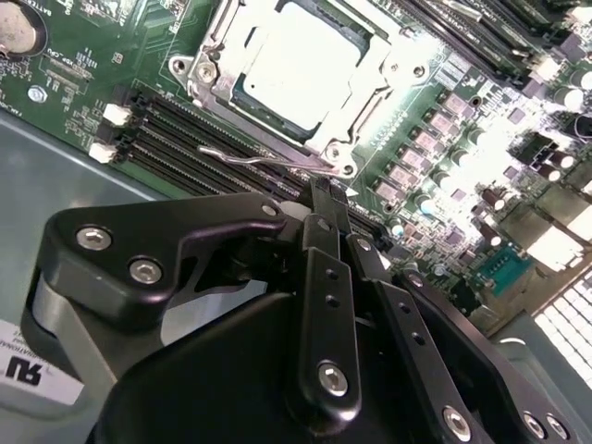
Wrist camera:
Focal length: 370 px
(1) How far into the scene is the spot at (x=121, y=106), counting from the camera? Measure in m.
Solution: 0.160 m.
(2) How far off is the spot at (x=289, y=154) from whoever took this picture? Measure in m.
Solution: 0.184 m.
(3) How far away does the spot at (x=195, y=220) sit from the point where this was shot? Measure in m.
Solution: 0.093 m.
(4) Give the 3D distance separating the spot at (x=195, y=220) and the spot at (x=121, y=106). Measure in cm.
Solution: 9.8 cm.
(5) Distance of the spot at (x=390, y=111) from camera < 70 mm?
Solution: Nope.
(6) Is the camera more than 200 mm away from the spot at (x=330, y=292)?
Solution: Nope.
